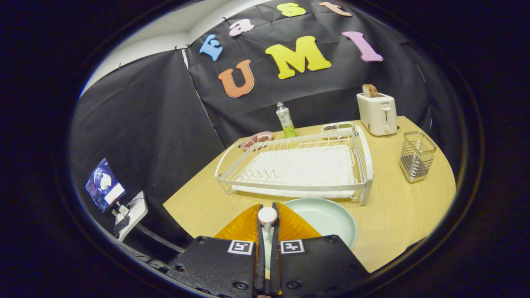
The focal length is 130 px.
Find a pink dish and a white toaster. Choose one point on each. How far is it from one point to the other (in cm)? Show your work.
Pink dish: pixel (262, 137), depth ≈ 80.6 cm
White toaster: pixel (376, 106), depth ≈ 33.7 cm
Gap across the image ≈ 44.1 cm
Depth gap = 80.6 - 33.7 = 46.9 cm
Total distance = √(gap across the image² + depth gap²) = √(44.1² + 46.9²) = 64.4 cm
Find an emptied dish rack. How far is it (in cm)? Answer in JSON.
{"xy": [299, 167], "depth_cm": 40.8}
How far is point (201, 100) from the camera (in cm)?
99.0
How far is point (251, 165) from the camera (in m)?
0.514
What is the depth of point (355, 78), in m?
0.505
